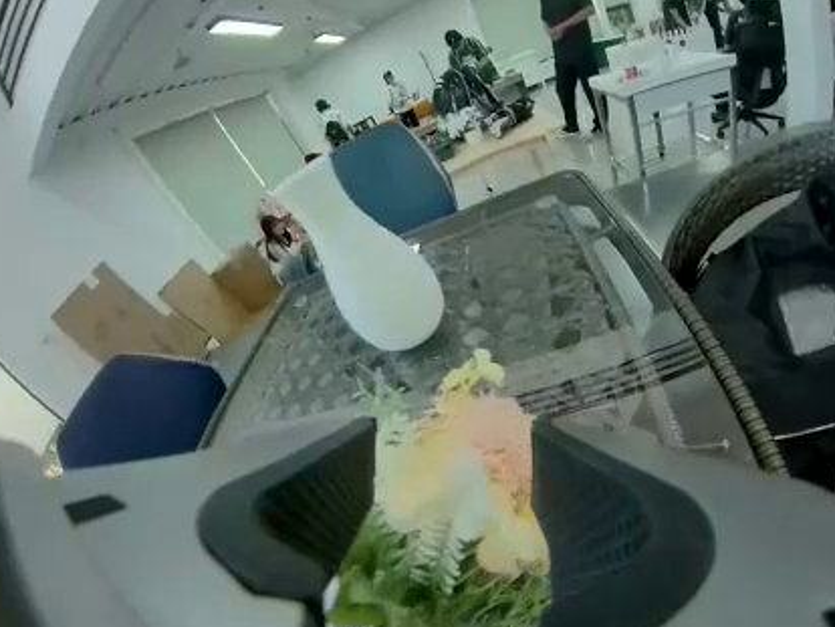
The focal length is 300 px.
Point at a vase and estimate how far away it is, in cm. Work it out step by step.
Pixel: (384, 287)
Edge pixels: (282, 183), (429, 335)
Size in pixels = √((429 - 282)² + (335 - 183)²) = 211 px
True size ≈ 19.4 cm
Distance = focal length · true size / size in pixels = 300 · 19.4 / 211 = 27.6 cm
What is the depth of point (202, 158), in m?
3.265
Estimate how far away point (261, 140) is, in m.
4.431
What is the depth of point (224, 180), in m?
3.582
